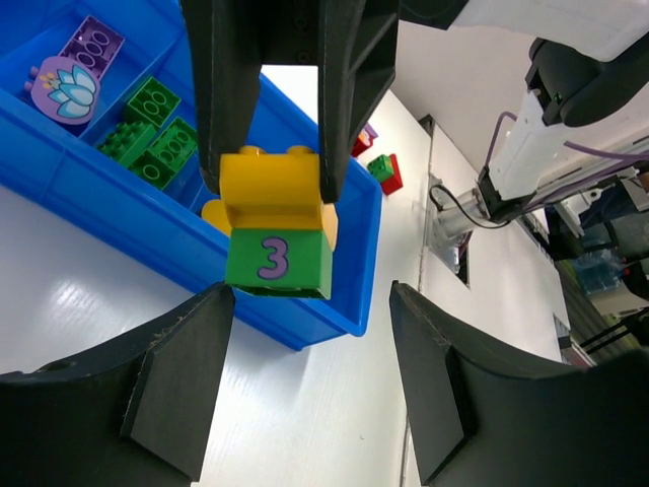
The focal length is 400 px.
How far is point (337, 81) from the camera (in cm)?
11.6
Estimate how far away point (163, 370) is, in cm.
8.9
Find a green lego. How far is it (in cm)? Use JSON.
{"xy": [152, 106], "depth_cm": 35.2}
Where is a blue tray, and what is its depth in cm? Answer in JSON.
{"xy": [53, 166], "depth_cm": 24.6}
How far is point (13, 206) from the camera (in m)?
0.268
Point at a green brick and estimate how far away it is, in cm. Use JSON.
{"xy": [262, 271], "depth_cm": 13.1}
